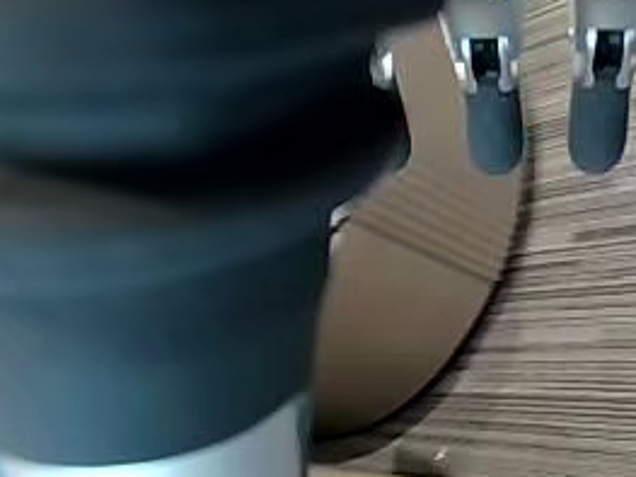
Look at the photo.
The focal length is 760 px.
depth from camera for the point at (90, 318)
About 4.5 cm.
depth from camera for the point at (470, 424)
About 80.2 cm.
depth from camera for the point at (436, 253)
About 76.6 cm.
depth from camera for the point at (424, 192)
About 75.2 cm.
depth from camera for the point at (487, 163)
About 17.0 cm.
depth from camera for the point at (363, 8)
About 5.6 cm.
how far away is the point at (605, 216) from the camera in this shot
About 75.5 cm from the camera.
Distance, the point at (487, 163) to the point at (470, 424)?
Straight line: 68.1 cm.
